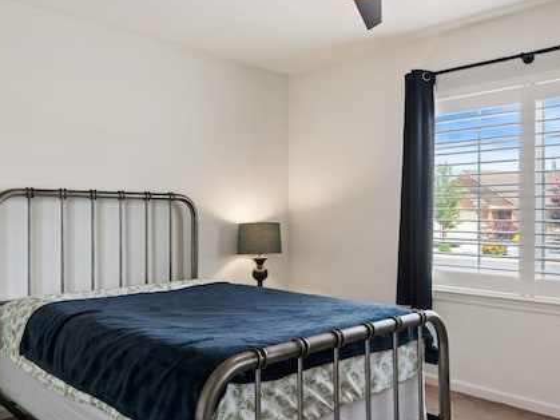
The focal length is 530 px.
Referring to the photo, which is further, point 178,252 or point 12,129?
point 178,252

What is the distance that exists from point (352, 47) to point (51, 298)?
276cm

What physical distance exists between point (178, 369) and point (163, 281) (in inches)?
88.5

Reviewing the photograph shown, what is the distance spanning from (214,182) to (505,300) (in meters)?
2.29

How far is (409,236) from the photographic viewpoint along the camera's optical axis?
3736 mm

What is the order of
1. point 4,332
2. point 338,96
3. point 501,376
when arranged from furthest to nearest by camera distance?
point 338,96
point 501,376
point 4,332

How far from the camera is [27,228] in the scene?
3.23 metres

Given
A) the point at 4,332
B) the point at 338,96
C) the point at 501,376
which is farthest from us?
the point at 338,96

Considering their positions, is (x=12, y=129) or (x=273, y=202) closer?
(x=12, y=129)

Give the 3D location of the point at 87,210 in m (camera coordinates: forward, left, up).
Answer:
(3.51, 1.27, 0.00)

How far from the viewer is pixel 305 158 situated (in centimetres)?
474

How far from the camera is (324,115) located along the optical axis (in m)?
4.58

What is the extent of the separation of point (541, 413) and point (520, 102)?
6.32 ft

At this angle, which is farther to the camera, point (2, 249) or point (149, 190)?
point (149, 190)

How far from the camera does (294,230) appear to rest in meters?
4.85

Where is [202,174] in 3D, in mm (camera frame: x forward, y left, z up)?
(4213, 614, 279)

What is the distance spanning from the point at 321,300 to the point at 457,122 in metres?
1.69

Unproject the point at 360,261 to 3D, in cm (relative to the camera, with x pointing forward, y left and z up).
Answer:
(429, -64, -41)

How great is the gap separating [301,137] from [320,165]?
1.16 feet

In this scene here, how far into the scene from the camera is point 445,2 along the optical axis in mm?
3276

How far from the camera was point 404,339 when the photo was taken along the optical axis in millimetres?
2396

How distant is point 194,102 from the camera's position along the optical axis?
164 inches

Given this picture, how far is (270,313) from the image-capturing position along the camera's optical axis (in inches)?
101
